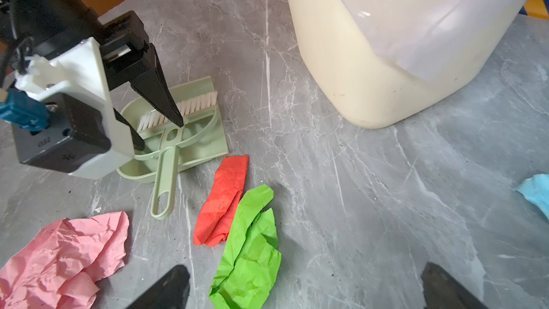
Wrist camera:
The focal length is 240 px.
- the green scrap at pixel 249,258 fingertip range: 0.121 metres
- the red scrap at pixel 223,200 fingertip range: 0.156 metres
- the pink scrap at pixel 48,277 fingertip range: 0.250 metres
